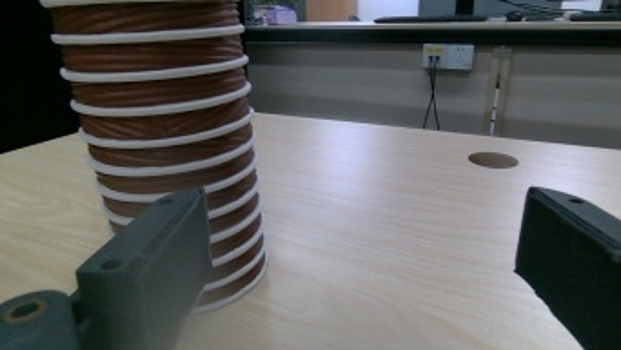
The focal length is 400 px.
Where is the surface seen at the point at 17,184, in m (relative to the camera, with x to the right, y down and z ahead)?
(-0.297, 0.009, 0.412)

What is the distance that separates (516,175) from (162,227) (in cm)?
36.8

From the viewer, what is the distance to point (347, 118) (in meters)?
1.638

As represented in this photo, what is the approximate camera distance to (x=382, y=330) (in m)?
0.196

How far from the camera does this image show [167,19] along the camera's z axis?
0.166m

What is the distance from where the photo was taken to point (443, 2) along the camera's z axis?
6.545 ft

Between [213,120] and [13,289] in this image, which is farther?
[13,289]

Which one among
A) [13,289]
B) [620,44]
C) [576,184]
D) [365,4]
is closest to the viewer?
[13,289]

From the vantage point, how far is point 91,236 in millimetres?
305

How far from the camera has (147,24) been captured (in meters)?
0.164

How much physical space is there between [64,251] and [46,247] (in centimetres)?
1.9

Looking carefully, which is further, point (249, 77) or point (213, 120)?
point (249, 77)

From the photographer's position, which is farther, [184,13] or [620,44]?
[620,44]

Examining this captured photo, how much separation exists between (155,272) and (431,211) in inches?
10.62

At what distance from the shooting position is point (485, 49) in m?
1.291

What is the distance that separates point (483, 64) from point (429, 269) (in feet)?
4.138

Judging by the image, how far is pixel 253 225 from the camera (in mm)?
227

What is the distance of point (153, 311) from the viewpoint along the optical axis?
0.071 metres

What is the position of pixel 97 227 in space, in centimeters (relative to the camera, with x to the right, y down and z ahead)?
(-16.8, 4.2, 31.6)

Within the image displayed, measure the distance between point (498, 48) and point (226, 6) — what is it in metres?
1.314

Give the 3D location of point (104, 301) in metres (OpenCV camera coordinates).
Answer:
(-0.034, 0.021, 0.065)

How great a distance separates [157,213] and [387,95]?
4.923 ft

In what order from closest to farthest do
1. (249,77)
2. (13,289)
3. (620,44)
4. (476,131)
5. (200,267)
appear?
(200,267), (13,289), (620,44), (476,131), (249,77)
